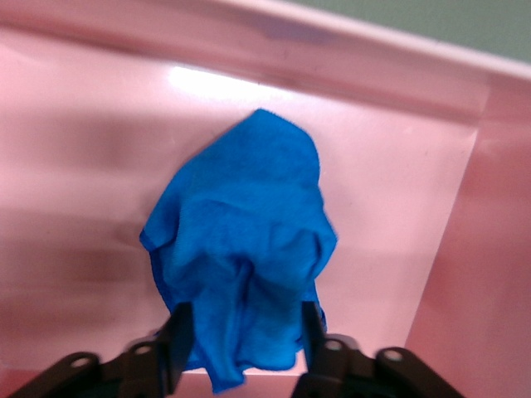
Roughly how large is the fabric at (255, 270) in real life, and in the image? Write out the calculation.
Physical size: about 13.5 cm
Opposite edges: (211, 146), (289, 367)
Apparent size = sqrt((289 - 211)^2 + (367 - 146)^2) = 234 px
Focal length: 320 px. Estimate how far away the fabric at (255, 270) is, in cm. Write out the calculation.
Depth = focal length * physical size / apparent size = 320 * 13.5 / 234 = 18.5 cm
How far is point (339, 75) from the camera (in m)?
0.170
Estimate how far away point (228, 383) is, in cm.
20.2
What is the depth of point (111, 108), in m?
0.180
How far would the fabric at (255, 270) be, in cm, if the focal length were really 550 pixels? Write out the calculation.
Depth = focal length * physical size / apparent size = 550 * 13.5 / 234 = 31.7 cm
